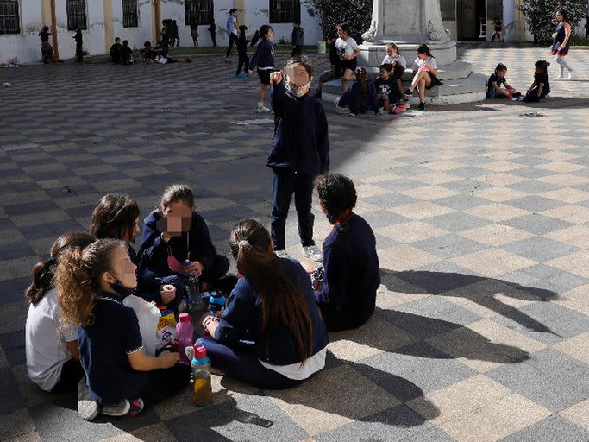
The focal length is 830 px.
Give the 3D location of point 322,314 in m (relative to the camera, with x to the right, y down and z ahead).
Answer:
(0.17, 0.57, 5.05)

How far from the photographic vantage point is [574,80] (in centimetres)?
1988

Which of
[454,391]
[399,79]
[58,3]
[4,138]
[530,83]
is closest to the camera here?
[454,391]

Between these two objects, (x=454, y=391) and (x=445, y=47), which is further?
(x=445, y=47)

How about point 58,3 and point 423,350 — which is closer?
point 423,350

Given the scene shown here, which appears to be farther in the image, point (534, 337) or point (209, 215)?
point (209, 215)

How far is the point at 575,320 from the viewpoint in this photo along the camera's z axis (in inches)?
203

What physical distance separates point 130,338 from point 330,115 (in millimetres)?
10913

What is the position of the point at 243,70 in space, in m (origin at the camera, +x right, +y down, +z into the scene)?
(-1.52, -4.50, 24.84)

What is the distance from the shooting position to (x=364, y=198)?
8.45 m

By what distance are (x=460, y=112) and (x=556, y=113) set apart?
63.8 inches

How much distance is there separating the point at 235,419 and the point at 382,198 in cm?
467

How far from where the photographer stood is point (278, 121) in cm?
643

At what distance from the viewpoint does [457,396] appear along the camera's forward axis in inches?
167

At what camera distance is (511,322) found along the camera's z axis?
517 cm

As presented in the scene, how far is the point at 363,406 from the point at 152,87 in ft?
56.1

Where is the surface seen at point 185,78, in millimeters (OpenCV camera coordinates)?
(-2987, -3923, 22817)

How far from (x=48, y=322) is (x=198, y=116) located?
10839mm

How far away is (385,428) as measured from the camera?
3937mm

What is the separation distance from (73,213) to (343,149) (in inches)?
170

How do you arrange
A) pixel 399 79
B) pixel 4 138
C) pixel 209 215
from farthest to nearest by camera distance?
pixel 399 79
pixel 4 138
pixel 209 215

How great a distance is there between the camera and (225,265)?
18.8 feet

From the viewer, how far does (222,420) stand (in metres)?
4.06
